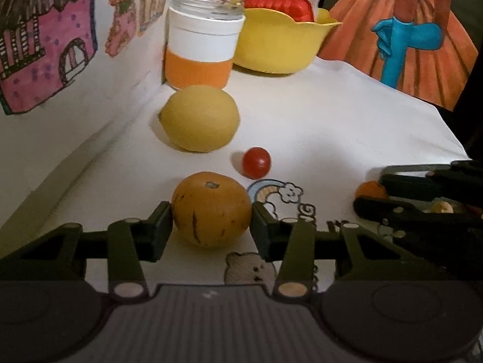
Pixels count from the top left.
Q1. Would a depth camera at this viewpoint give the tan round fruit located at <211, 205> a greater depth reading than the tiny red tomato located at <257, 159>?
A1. no

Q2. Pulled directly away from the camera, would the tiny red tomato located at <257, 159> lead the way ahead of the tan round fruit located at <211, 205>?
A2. yes

